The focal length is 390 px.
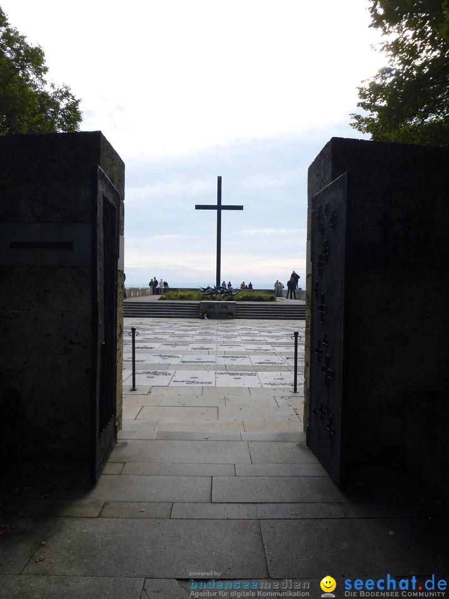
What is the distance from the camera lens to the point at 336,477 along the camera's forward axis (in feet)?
11.5

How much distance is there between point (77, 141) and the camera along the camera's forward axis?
3854mm

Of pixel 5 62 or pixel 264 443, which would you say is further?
pixel 5 62

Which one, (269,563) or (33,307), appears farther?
(33,307)

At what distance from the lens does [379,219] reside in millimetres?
3908

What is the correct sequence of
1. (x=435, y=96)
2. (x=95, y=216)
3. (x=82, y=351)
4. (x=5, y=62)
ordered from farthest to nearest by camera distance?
1. (x=5, y=62)
2. (x=435, y=96)
3. (x=82, y=351)
4. (x=95, y=216)

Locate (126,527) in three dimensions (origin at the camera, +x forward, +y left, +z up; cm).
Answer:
(283, 71, -166)

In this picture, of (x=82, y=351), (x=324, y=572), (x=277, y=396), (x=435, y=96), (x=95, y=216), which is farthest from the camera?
(x=435, y=96)

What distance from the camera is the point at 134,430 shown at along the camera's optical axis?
4.81 metres

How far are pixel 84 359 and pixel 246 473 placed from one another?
1960 millimetres

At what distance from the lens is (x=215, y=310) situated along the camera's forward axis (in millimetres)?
22391

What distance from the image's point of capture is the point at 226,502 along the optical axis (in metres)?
3.19

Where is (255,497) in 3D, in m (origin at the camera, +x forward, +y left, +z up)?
(3.29, -0.26, -1.67)

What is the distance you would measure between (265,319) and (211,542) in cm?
1955

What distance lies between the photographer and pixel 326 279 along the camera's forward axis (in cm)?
390

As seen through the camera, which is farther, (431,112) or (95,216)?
(431,112)

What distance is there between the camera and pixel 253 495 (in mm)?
3312

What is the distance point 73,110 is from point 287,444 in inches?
655

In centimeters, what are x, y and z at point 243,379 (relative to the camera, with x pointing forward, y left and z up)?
(788, -38, -162)

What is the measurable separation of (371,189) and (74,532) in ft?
12.8

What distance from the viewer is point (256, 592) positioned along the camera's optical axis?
2242mm

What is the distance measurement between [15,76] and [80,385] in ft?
50.2

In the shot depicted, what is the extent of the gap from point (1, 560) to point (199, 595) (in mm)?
1312
